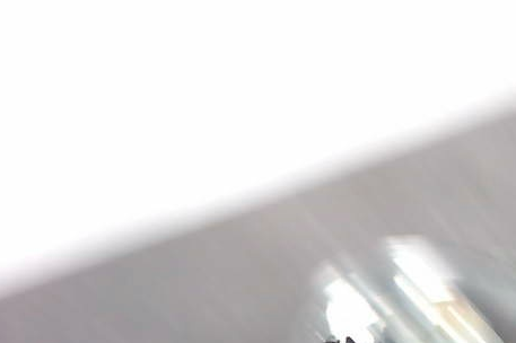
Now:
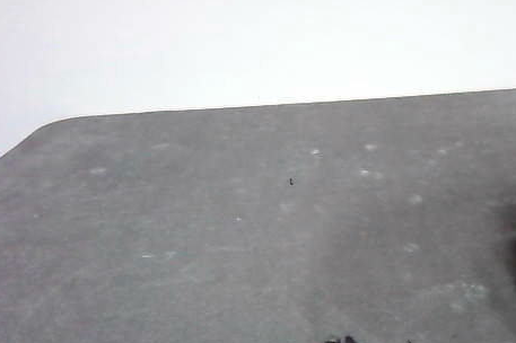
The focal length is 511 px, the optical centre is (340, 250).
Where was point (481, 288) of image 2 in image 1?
out of view
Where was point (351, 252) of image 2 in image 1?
out of view
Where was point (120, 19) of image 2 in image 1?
out of view
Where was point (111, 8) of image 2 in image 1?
out of view
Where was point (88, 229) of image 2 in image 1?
out of view
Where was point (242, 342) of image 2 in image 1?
out of view
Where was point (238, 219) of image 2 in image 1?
out of view
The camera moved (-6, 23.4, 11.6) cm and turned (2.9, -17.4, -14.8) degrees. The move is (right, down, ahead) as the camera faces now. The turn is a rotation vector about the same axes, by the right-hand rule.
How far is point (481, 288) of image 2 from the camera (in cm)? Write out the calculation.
Match in image 1: out of view, so can't triangulate
Estimated depth ≈ 35.4 cm
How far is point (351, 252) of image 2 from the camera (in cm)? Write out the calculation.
Match in image 1: out of view, so can't triangulate
Estimated depth ≈ 40.1 cm
